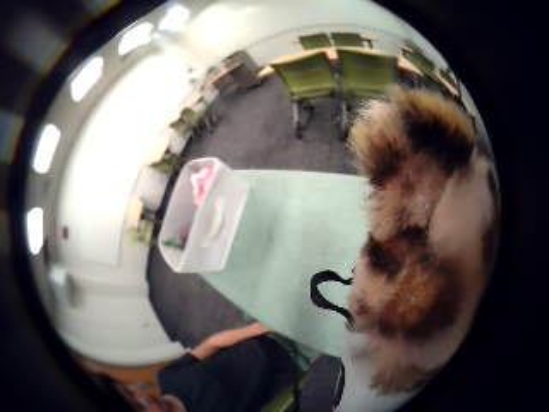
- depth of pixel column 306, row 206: 32.3cm
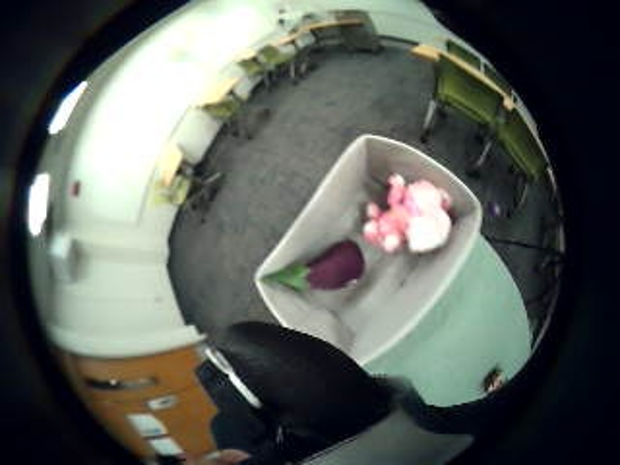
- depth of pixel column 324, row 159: 123.1cm
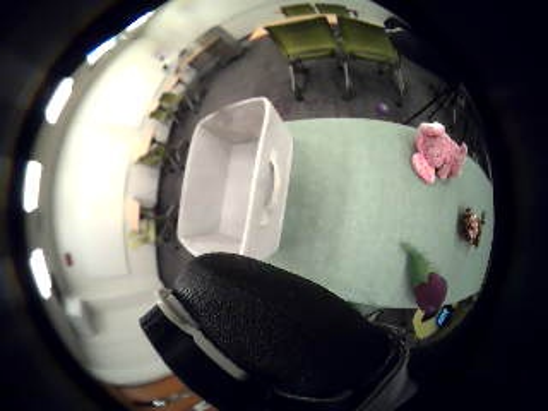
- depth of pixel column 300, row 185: 32.2cm
